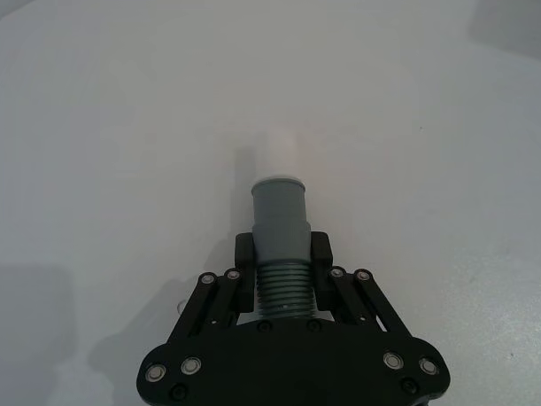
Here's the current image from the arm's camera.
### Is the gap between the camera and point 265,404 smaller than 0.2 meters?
yep

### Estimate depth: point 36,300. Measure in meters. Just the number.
0.145

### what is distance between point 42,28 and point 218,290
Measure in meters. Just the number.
0.175

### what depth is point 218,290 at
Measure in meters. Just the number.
0.140

